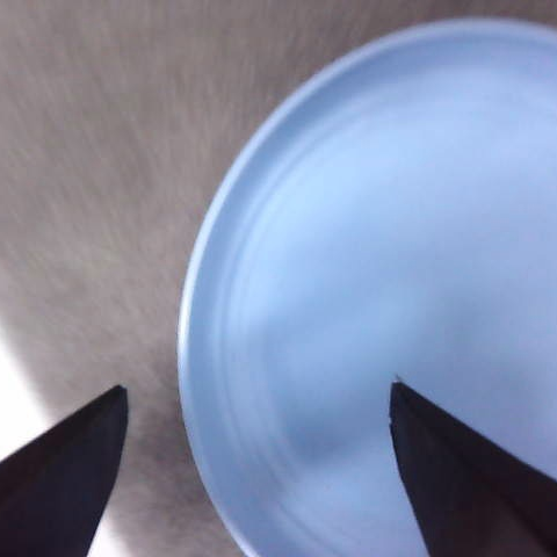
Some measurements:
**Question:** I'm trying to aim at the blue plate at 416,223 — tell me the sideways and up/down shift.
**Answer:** Right: 51 mm; up: 26 mm.

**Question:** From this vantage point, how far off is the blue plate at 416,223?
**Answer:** Roughly 174 mm.

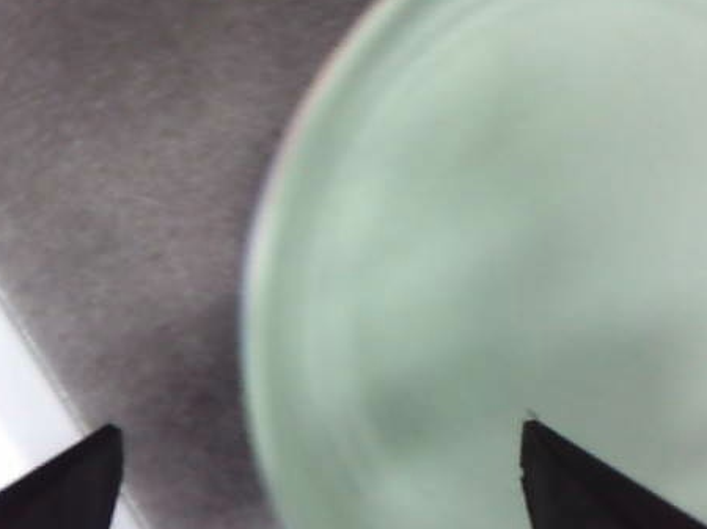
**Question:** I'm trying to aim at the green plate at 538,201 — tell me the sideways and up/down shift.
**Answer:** Right: 56 mm; up: 23 mm.

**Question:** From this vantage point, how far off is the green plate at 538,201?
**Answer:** Roughly 187 mm.

